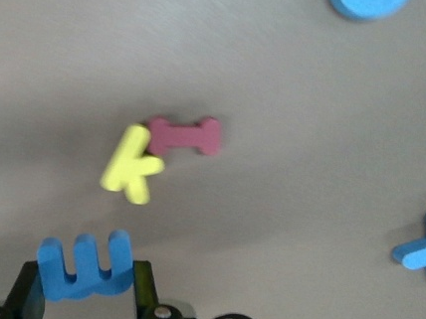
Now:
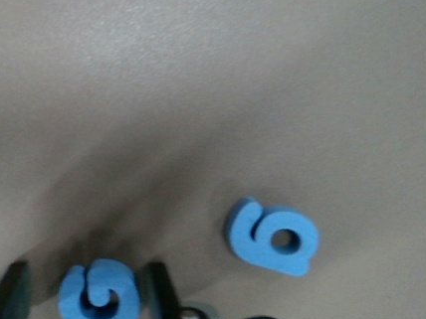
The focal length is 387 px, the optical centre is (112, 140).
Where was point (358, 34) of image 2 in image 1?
out of view
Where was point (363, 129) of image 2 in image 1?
out of view
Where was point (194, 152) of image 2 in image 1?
out of view
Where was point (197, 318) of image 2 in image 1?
on the gripper
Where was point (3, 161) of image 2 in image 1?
out of view
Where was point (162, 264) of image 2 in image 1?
on the gripper
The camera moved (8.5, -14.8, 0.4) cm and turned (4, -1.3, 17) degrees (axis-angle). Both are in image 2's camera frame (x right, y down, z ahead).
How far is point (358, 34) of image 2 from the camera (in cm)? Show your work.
In image 1: out of view, so can't triangulate
Estimated depth: about 13.8 cm
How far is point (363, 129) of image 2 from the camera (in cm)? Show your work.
In image 1: out of view, so can't triangulate
Estimated depth: about 14.2 cm
